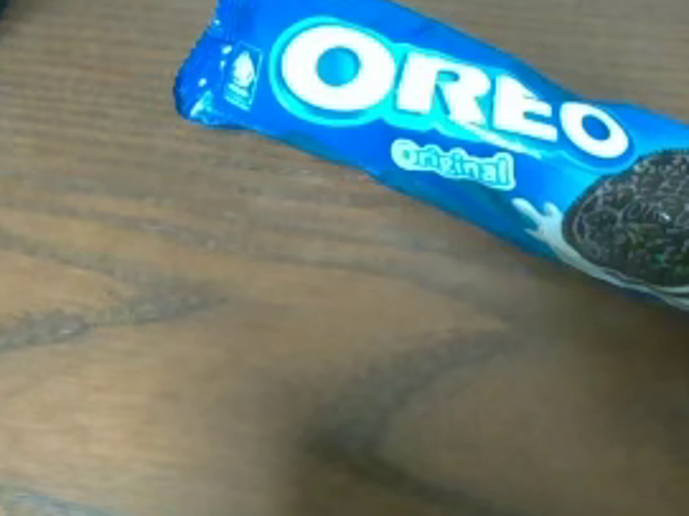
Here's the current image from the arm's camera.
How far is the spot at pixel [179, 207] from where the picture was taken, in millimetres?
233 millimetres from the camera.
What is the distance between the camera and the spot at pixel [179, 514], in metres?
It's 0.196 metres away.
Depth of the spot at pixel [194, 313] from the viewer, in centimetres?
I'd estimate 21.9 centimetres.
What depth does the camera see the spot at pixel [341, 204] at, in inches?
Maybe 9.2 inches.
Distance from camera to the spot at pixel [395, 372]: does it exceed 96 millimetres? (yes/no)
Yes
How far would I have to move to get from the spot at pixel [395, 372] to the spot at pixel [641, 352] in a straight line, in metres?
Somewhere around 0.065 metres.
